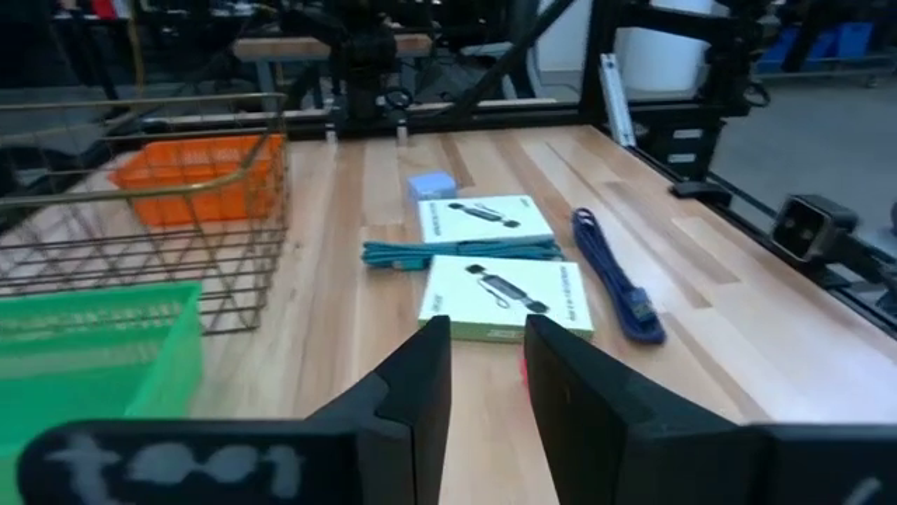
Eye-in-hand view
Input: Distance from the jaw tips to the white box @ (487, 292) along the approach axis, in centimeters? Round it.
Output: about 21 cm
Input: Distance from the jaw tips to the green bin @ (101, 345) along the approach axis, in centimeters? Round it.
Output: about 15 cm
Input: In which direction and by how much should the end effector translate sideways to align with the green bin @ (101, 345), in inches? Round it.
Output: left: 9 in
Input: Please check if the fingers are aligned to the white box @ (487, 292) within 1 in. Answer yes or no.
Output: no
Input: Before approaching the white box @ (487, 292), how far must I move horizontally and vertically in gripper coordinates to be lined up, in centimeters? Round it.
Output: right: 1 cm / down: 8 cm
